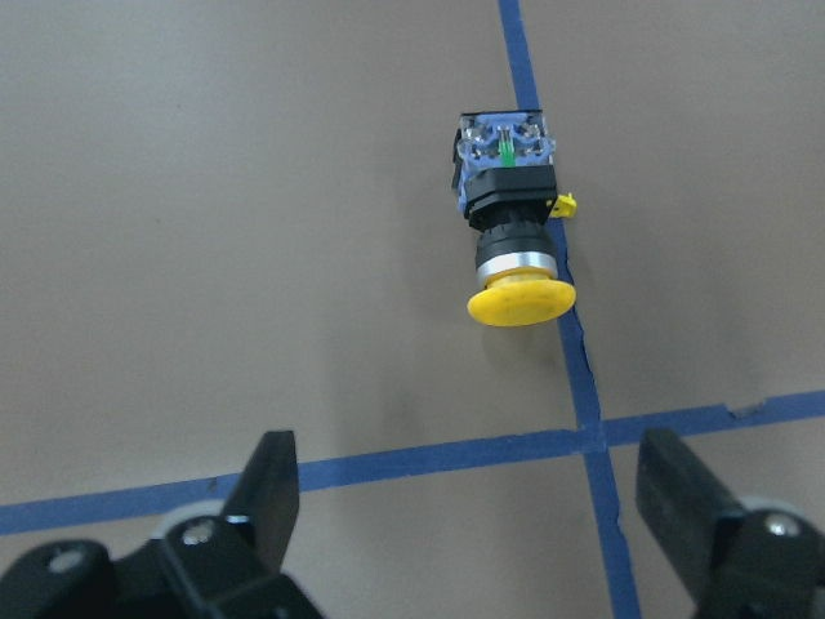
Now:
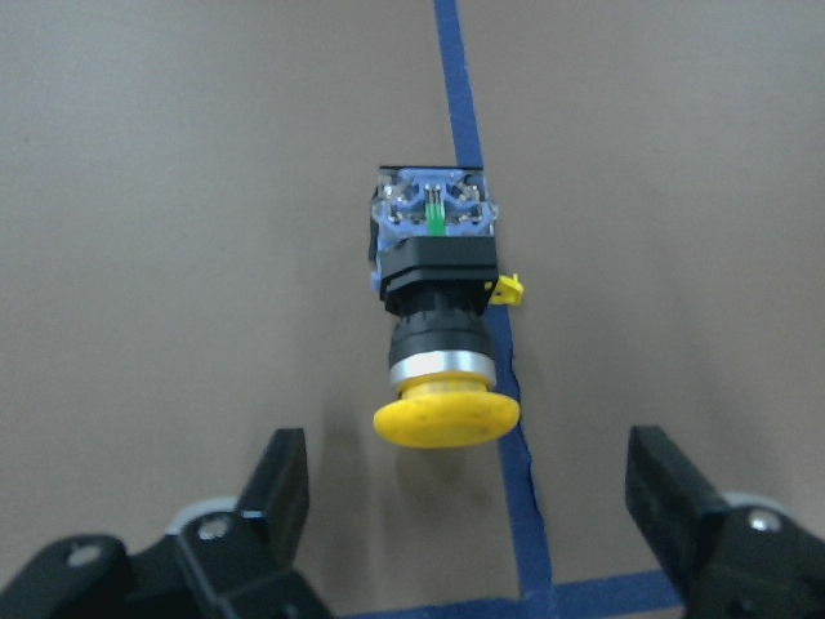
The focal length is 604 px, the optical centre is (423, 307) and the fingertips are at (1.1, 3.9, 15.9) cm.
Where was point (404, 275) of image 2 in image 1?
[485, 198]
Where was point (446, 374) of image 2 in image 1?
[520, 269]
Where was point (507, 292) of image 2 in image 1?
[563, 207]
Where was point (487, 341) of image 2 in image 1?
[550, 244]
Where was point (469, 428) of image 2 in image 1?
[540, 307]
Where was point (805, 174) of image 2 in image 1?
[817, 94]
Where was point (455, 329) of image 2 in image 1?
[526, 236]
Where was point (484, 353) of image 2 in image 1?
[547, 253]
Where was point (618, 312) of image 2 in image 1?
[652, 219]
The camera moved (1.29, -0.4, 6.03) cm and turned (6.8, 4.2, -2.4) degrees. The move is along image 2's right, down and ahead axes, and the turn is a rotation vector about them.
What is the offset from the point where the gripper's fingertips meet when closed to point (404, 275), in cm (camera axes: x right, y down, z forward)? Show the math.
Same point in image 1: (485, 198)
Lens distortion: small
With the camera's turn undone = (485, 198) rotated by (-6.8, -4.2, 2.4) degrees = (443, 273)
Disparity in x = 443 - 404 = 39 px
Pixels from centre = 443 - 423 = 20 px
Depth = (focal length * move right - pixels from centre * move ahead) / disparity = (604 * 1.29 - 20 * 6.03) / 39 = (779.16 - 120.6) / 39 = 658.56 / 39 = 16.9 cm
Right of the camera = (x - centre x) * depth / focal length = (404 - 423) * 16.9 / 604 = -0.5 cm
Down from the camera = (y - centre y) * depth / focal length = (275 - 307) * 16.9 / 604 = -0.9 cm
From the fingertips = (right, down, depth) - fingertips = (-0.5, -0.9, 16.9) - (1.1, 3.9, 15.9) = (-1.6, -4.8, 1.0) cm
Would closing now pinch that exact spot? no
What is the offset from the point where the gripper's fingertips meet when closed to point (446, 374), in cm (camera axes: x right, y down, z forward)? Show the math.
Same point in image 1: (520, 269)
Lens distortion: small
With the camera's turn undone = (520, 269) rotated by (-6.8, -4.2, 2.4) degrees = (475, 344)
Disparity in y = 344 - 374 = -30 px
Pixels from centre = 344 - 307 = 37 px
Depth = (focal length * move down - pixels from centre * move ahead) / disparity = (604 * (-0.4) - 37 * 6.03) / (-30) = (-241.6 - 223.11) / (-30) = -464.71 / (-30) = 15.5 cm
Right of the camera = (x - centre x) * depth / focal length = (446 - 423) * 15.5 / 604 = 0.6 cm
Down from the camera = (y - centre y) * depth / focal length = (374 - 307) * 15.5 / 604 = 1.7 cm
From the fingertips = (right, down, depth) - fingertips = (0.6, 1.7, 15.5) - (1.1, 3.9, 15.9) = (-0.5, -2.2, -0.4) cm
Would closing now pinch that exact spot? no
